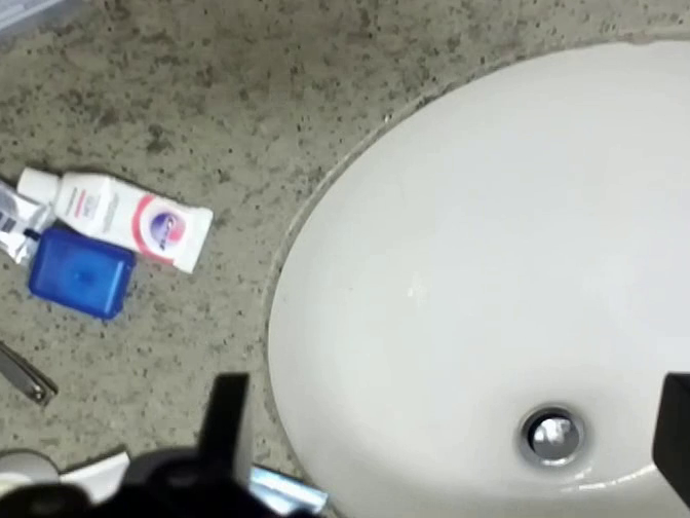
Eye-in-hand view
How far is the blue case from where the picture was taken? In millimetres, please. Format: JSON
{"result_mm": 410}
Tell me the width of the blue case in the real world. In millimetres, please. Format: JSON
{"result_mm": 52}
